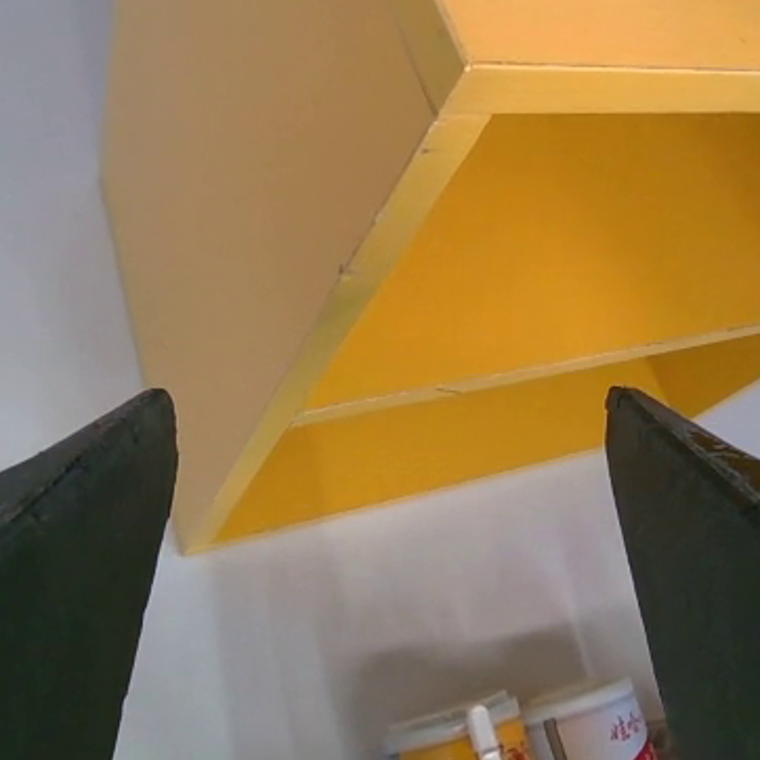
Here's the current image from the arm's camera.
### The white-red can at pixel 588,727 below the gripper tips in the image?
Yes.

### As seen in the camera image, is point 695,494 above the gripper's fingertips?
No.

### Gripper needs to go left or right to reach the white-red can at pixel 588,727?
Right.

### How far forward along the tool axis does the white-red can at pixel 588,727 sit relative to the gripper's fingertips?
Roughly 11 mm.

